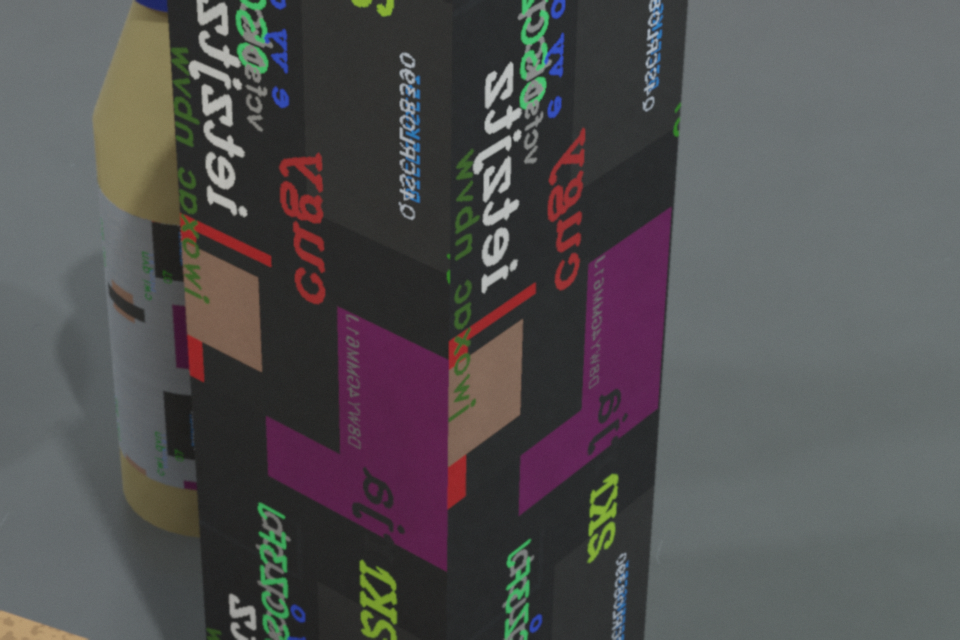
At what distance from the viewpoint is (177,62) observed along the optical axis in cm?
46.7

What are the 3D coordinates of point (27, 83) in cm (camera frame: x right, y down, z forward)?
(-14.8, -7.7, 81.6)

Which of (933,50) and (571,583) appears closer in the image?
(571,583)

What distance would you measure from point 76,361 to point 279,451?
0.199 metres

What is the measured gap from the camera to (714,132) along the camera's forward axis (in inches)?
31.34

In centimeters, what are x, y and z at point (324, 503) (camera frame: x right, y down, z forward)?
(-3.1, 3.7, 49.9)

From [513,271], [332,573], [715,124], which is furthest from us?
[715,124]

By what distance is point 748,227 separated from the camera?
749mm

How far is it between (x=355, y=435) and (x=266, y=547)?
0.048 metres

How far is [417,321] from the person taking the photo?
0.455 metres

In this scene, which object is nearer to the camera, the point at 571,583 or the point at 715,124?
the point at 571,583

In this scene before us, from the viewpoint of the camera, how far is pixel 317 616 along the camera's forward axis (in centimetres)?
51.8

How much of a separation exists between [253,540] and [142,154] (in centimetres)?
9.9

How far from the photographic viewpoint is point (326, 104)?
44.5 centimetres

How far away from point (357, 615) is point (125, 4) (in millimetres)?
405

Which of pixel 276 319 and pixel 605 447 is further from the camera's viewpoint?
pixel 605 447

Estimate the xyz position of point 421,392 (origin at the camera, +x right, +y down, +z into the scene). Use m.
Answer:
(-0.011, 0.013, 0.464)

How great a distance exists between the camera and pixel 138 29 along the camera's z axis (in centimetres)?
56.2

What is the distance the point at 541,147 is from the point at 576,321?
0.047 meters

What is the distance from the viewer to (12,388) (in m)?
0.676

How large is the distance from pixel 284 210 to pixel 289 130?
0.71 inches

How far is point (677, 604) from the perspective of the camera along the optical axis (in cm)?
60.6

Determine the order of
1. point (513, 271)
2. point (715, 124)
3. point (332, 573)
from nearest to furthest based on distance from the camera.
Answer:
point (513, 271) → point (332, 573) → point (715, 124)
